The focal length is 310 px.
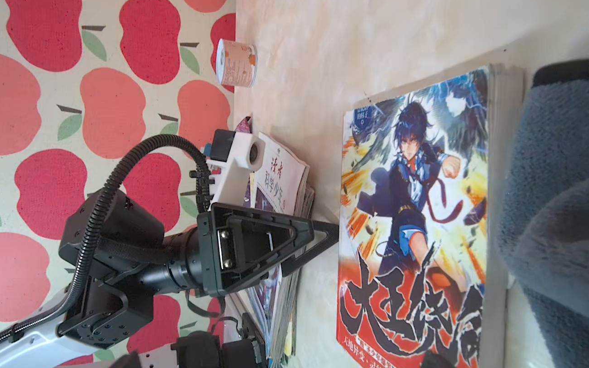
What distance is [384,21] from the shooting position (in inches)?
10.25

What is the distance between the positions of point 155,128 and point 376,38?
60.6 centimetres

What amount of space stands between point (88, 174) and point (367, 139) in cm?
67.6

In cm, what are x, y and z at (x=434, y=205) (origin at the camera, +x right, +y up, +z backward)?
(8.0, -1.2, -18.2)

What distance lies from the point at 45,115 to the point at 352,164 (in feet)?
2.285

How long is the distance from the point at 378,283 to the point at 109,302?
25.6 cm

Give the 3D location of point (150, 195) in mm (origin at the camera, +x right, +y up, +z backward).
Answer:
(-354, -27, -728)

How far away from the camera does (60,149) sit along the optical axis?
642 mm

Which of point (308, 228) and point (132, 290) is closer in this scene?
point (308, 228)

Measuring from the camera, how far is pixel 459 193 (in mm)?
168

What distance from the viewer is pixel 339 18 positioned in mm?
321

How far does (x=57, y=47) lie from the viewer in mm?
630

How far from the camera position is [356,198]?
0.254m

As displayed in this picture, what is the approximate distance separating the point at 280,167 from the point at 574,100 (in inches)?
12.05

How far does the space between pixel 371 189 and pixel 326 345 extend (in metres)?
0.187

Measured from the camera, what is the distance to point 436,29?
0.705ft

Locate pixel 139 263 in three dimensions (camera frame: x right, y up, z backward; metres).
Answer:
(-0.145, -0.069, -0.272)

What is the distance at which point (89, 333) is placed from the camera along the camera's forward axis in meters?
0.288

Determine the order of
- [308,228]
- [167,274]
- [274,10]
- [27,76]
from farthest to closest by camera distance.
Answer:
[27,76] > [274,10] > [167,274] > [308,228]

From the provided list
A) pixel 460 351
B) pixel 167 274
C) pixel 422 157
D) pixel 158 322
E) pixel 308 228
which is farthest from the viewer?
pixel 158 322

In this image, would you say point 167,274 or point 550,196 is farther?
point 167,274

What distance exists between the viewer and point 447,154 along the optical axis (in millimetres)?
176

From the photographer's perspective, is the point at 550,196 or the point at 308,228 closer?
the point at 550,196
